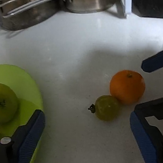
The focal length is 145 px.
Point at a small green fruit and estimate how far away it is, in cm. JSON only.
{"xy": [107, 107], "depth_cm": 14.5}
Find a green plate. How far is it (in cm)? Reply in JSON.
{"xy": [32, 84], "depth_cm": 18.2}
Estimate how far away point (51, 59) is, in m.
0.242
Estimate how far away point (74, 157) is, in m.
0.133
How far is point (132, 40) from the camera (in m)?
0.254
